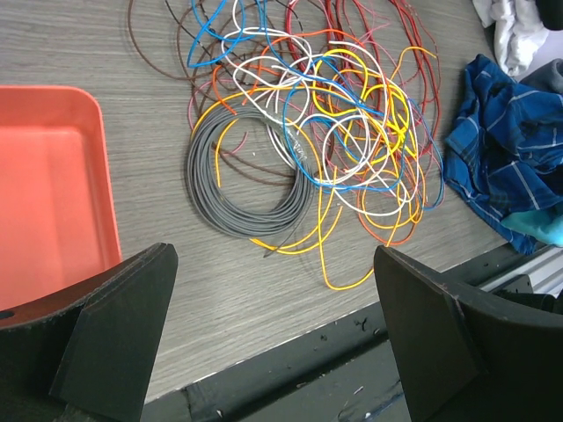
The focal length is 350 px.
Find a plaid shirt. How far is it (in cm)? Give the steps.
Pixel: (505, 141)
Endpoints: (489, 224), (526, 86)
Size in pixels = √((526 − 489)² + (224 − 86)²) = 143 px
Actual size ≈ 20.5 cm
Depth = focal length × actual size ÷ size in pixels = 350 × 20.5 ÷ 143 = 50.2 cm
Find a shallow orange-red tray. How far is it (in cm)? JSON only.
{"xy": [59, 239], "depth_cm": 22.6}
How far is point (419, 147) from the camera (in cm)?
45.2
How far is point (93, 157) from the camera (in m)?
0.241
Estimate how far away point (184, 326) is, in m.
0.262
